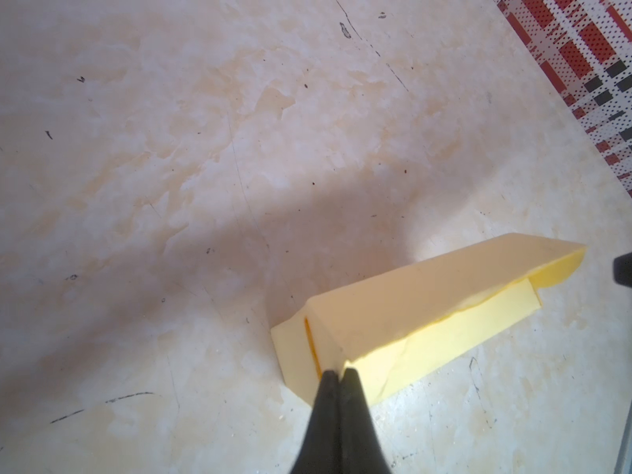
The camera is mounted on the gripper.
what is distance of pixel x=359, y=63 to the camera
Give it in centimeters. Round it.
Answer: 31 cm
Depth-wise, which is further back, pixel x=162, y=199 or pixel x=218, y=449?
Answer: pixel x=162, y=199
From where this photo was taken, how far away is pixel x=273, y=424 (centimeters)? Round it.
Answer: 19 cm
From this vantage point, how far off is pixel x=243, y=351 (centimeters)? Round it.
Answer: 20 cm
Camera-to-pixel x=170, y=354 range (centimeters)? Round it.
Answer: 18 cm
